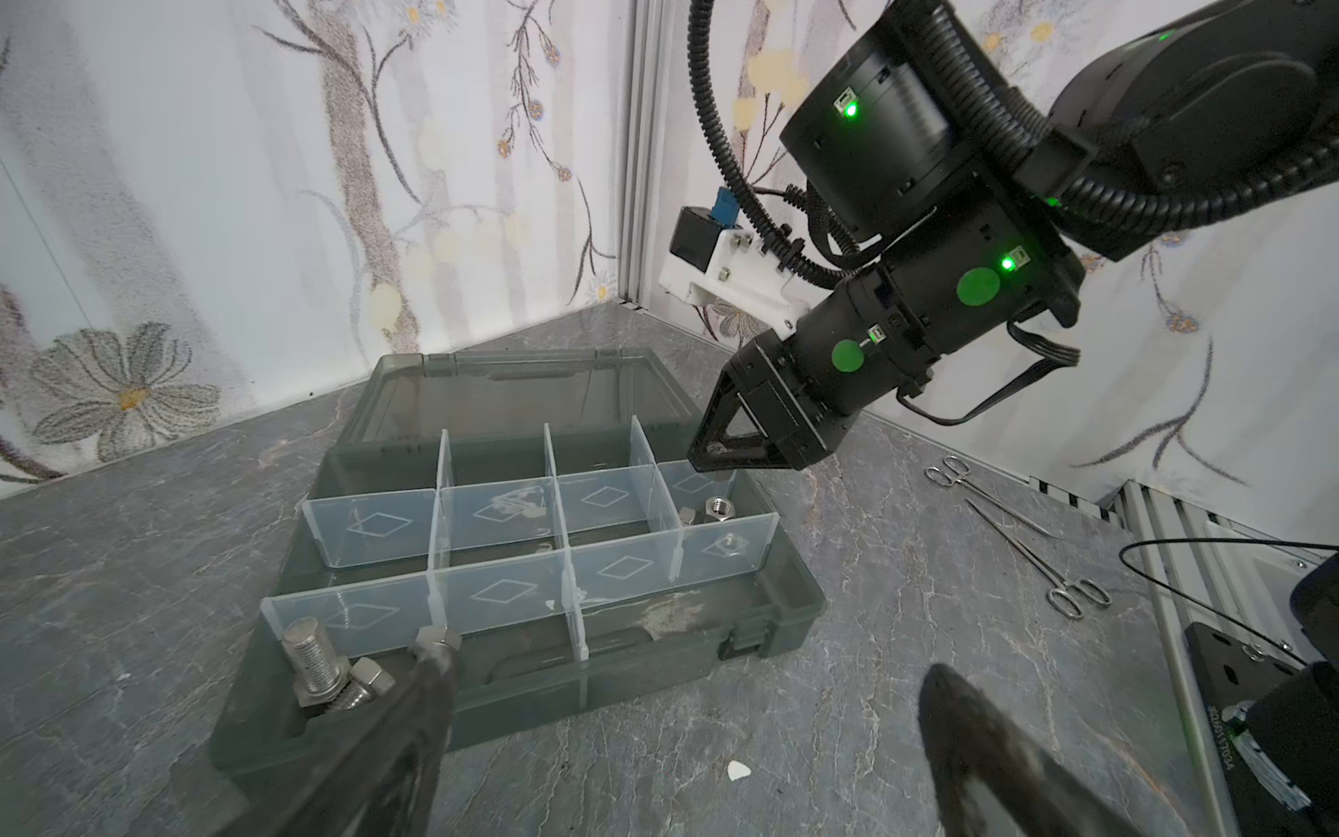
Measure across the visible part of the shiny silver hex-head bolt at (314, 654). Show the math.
Real span ≈ 4.1 cm
Edge pixels: (304, 617), (328, 701)
Span in the image = √((328 − 304)² + (701 − 617)²) = 87 px
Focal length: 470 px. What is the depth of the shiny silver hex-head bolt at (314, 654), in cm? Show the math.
Depth = focal length × real span / span in the image = 470 × 4.1 / 87 = 22.1 cm
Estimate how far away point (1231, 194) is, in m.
0.133
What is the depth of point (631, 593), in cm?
31.1
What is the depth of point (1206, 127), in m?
0.131
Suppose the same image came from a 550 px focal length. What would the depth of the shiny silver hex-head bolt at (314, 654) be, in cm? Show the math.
Depth = focal length × real span / span in the image = 550 × 4.1 / 87 = 25.9 cm
